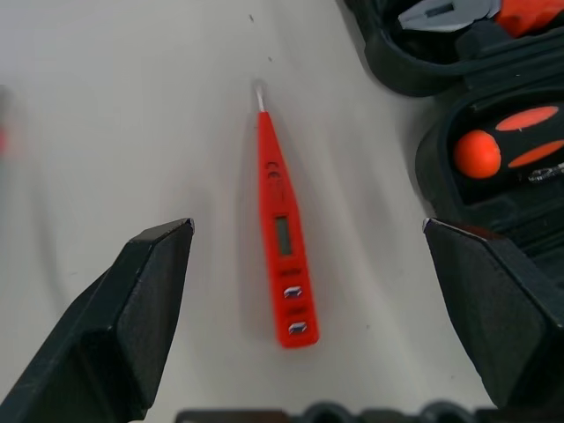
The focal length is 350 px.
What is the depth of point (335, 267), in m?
0.156
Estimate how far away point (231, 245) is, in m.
0.153
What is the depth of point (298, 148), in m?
0.162
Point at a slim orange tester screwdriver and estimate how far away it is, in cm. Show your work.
Location: (280, 236)
Edges: (261, 87), (299, 346)
Span in pixels = sqrt((299 - 261)^2 + (346 - 87)^2) = 262 px
Actual span: about 11.8 cm
Distance from the camera = focal length * actual span / span in pixels = 350 * 11.8 / 262 = 15.8 cm
